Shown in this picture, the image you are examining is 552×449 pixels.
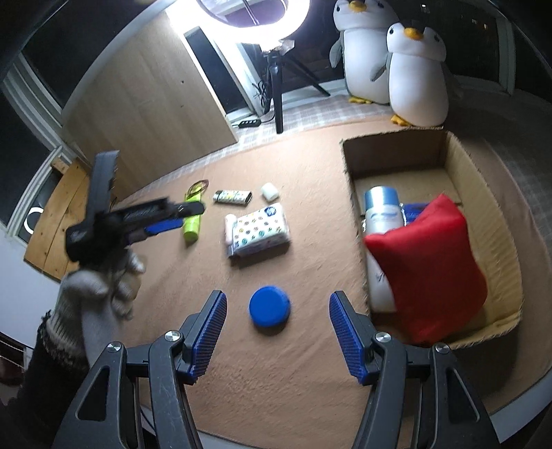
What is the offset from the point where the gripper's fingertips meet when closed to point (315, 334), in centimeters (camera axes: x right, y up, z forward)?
(4.0, -6.6, 8.7)

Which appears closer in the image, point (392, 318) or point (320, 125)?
point (392, 318)

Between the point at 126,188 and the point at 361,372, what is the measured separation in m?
0.823

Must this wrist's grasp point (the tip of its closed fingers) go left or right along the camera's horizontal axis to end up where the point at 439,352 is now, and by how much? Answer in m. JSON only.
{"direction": "right", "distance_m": 0.062}

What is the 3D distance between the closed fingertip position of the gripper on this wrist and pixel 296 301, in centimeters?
12.1

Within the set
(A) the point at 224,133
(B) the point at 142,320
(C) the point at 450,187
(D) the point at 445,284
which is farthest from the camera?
(A) the point at 224,133

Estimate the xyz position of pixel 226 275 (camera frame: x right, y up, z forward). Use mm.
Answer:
(-74, -51, 299)

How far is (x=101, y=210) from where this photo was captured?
160 millimetres

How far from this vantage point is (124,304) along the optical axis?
0.183 meters

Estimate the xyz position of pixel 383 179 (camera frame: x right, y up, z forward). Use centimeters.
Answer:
(15.2, 8.6, 26.9)

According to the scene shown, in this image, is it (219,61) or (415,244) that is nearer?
(415,244)

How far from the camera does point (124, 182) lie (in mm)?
587

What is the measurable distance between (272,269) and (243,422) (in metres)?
0.207

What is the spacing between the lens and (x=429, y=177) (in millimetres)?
240

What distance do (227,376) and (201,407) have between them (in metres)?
0.069

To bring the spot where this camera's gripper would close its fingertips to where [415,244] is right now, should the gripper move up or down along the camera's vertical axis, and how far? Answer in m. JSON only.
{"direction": "up", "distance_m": 0.033}

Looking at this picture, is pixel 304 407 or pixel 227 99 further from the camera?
pixel 227 99

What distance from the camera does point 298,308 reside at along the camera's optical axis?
9.35 inches

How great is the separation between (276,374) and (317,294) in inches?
4.15

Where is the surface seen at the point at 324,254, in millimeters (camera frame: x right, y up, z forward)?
(58, -18, 258)

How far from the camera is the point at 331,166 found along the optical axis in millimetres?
323

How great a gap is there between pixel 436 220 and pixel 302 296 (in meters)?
0.167

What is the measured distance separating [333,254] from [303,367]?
138mm

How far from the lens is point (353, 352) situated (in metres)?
0.074

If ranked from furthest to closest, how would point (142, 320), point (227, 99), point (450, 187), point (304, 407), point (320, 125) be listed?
point (227, 99)
point (320, 125)
point (142, 320)
point (450, 187)
point (304, 407)

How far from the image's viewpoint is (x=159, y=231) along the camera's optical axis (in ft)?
0.906

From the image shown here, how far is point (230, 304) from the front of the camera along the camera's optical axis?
27.3 cm
